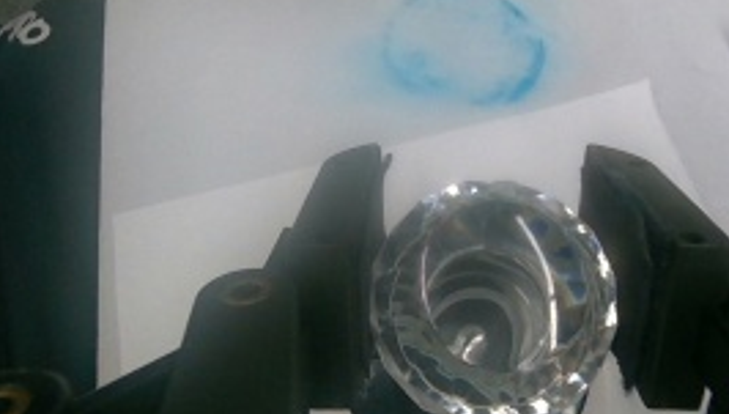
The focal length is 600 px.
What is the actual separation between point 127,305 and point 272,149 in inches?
2.08

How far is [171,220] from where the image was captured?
0.161 metres

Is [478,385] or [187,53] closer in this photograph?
[478,385]

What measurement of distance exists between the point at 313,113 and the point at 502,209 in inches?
4.03

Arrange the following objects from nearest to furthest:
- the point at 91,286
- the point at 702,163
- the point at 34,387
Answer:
1. the point at 34,387
2. the point at 702,163
3. the point at 91,286

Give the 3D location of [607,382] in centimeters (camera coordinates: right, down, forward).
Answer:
(5.6, 4.0, 13.3)

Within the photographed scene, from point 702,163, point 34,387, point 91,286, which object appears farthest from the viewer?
point 91,286

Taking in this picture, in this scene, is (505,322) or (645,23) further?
(645,23)

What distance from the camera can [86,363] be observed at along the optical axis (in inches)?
6.59

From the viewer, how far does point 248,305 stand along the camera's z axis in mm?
71

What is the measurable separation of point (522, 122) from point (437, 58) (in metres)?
0.032

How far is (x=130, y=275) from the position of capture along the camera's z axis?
15.6cm

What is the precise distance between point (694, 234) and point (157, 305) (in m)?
0.123

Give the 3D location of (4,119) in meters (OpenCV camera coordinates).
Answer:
(-0.123, -0.031, 0.218)

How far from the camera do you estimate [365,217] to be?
0.081m

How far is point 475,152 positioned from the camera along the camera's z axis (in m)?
0.160

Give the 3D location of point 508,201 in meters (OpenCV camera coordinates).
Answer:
(0.019, -0.001, 0.076)

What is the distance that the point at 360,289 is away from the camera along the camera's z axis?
2.99 inches

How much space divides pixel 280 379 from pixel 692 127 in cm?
14.5

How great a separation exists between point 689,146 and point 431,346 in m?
0.119

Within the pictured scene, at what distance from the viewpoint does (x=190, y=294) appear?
0.152 metres

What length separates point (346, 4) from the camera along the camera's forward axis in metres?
0.185

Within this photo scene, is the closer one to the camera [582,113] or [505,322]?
[505,322]
